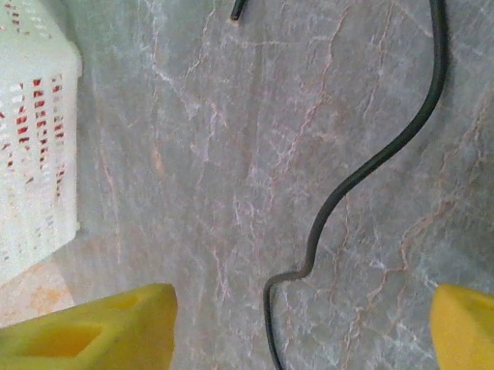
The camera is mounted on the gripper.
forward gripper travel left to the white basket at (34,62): 0.200 m.
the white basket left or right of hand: Left.
